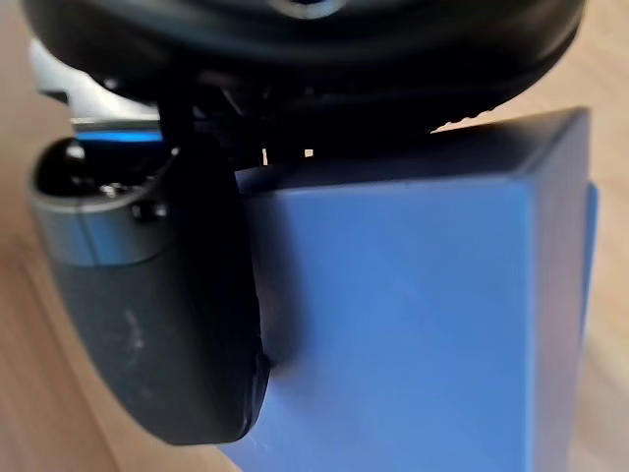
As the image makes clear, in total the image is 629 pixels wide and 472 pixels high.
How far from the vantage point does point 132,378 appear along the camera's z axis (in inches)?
2.30

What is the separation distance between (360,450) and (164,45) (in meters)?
0.095

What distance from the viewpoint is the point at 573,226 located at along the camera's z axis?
62mm

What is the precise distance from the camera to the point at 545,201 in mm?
43

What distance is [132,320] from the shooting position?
5.3 centimetres

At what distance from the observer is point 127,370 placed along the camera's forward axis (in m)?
0.058

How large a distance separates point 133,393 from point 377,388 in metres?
0.051

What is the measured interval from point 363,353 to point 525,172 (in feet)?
0.146

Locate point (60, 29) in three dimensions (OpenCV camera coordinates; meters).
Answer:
(-0.038, -0.031, 0.042)

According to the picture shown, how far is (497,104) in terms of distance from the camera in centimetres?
6.0

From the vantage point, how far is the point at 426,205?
45mm

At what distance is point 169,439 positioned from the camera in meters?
0.066

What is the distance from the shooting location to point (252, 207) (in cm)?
6.5

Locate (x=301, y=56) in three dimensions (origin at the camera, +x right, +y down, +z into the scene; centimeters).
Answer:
(-0.3, -2.8, 4.6)

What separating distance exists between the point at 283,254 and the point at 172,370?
3.1 cm

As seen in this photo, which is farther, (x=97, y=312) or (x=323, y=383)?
(x=323, y=383)

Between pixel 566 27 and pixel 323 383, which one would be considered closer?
pixel 566 27

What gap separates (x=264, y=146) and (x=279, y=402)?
0.242 ft

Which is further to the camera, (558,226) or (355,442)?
(355,442)

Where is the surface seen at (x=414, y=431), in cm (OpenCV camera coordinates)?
(2.0, 4.1, 6.3)
